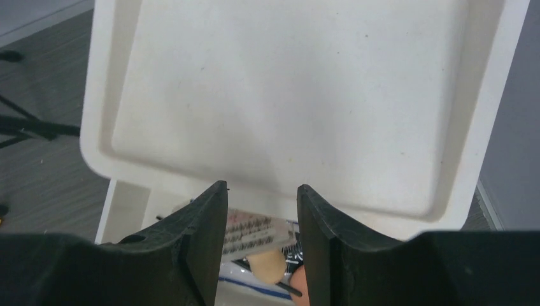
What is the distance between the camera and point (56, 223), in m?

0.449 m

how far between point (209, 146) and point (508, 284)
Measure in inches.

7.2 in

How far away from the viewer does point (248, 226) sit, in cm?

22.3 cm

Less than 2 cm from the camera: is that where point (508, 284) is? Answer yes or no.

No

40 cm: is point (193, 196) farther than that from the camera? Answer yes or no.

No

